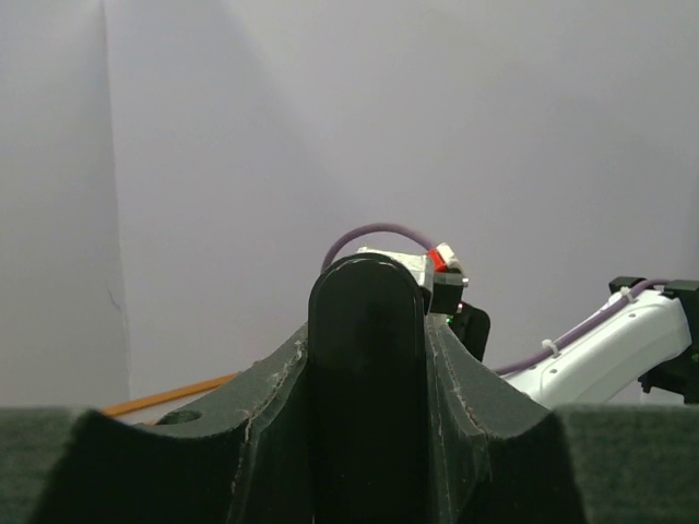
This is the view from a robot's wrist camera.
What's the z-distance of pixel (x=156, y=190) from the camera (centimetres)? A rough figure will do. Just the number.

85

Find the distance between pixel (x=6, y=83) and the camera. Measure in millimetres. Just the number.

671

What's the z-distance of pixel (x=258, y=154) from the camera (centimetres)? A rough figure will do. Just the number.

80

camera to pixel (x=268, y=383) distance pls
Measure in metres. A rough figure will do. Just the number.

0.09

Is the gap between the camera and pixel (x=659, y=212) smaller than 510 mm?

no

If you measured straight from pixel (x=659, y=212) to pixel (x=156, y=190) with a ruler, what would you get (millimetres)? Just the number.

813

